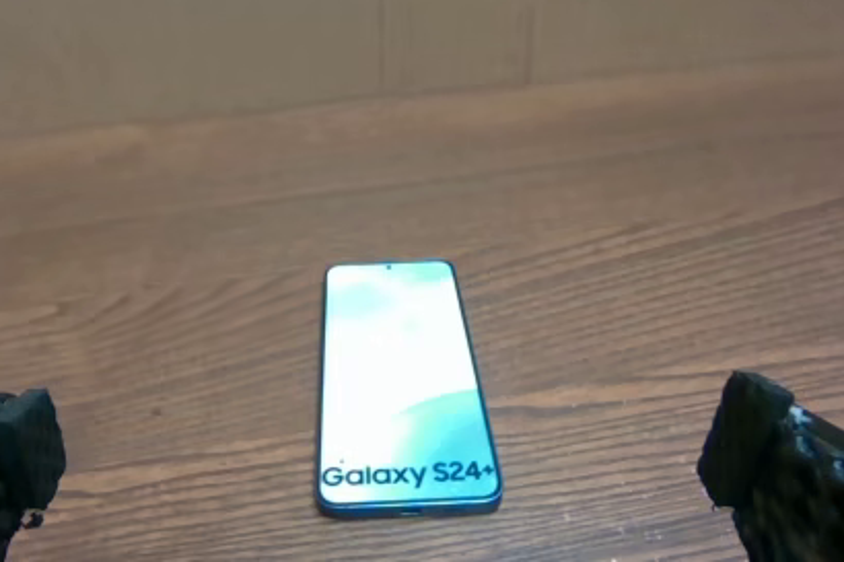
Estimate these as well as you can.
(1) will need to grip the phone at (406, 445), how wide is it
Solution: around 0.074 meters
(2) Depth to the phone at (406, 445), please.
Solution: around 0.286 meters
